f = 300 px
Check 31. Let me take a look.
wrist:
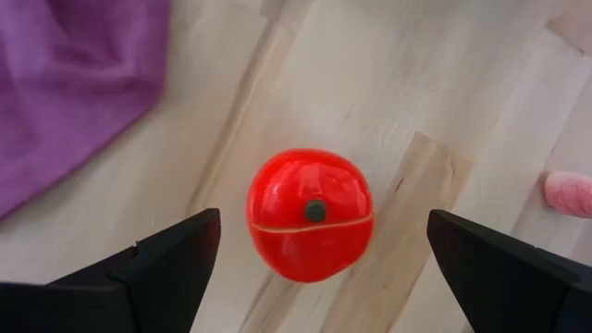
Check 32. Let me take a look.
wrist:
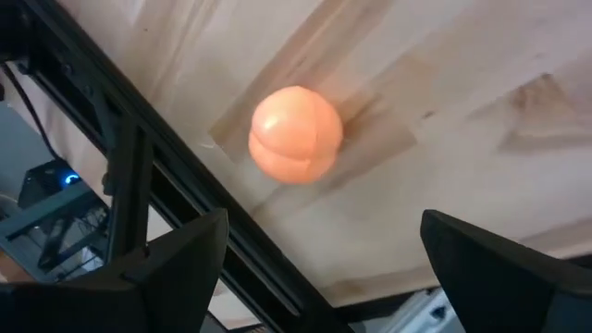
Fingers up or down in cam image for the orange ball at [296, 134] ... up
